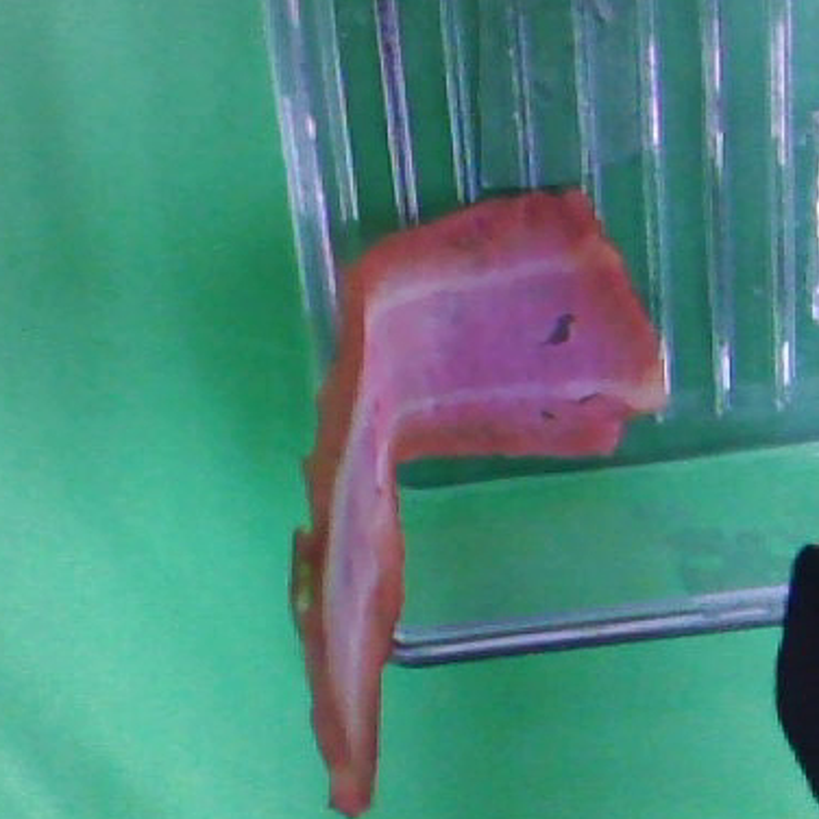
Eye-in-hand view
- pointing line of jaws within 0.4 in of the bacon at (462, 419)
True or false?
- False
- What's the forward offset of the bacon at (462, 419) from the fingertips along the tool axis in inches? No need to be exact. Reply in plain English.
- About 3 in along the axis.
